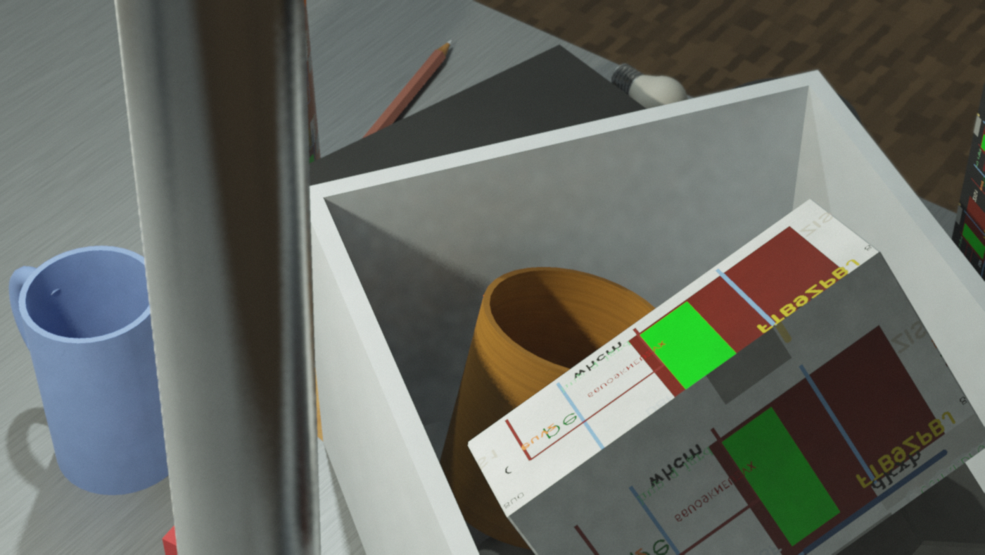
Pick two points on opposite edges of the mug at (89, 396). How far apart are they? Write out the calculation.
True span ≈ 12.3 cm
Edge pixels: (73, 250), (101, 494)
Apparent span = sqrt((101 - 73)^2 + (494 - 250)^2) = 246 px
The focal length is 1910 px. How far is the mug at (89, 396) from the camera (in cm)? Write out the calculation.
Distance from the camera = focal length * true span / apparent span = 1910 * 12.3 / 246 = 95.5 cm
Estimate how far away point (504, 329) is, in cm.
90.7
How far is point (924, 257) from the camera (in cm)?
84.1
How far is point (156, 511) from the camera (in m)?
0.94
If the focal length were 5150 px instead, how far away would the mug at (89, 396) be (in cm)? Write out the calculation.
Distance from the camera = focal length * true span / apparent span = 5150 * 12.3 / 246 = 257.5 cm
